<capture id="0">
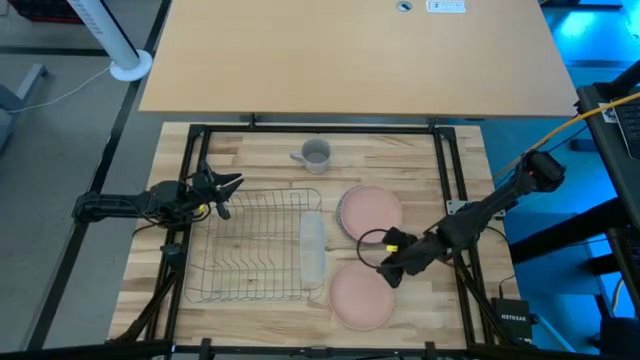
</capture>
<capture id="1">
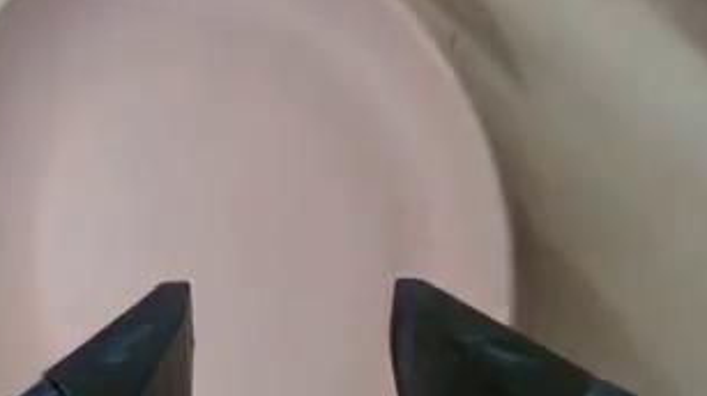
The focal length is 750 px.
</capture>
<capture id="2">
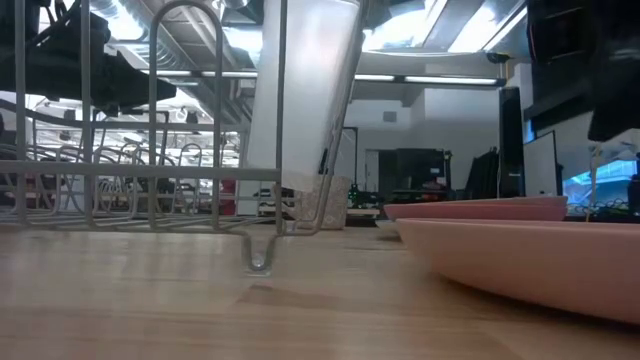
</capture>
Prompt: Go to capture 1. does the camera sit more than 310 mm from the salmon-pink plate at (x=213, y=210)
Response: No

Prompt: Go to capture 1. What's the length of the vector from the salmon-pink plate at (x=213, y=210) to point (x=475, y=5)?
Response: 93 mm

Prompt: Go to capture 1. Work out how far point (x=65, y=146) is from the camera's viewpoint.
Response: 241 mm

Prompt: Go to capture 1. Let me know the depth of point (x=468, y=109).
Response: 191 mm

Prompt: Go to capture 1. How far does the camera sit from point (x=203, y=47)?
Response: 219 mm

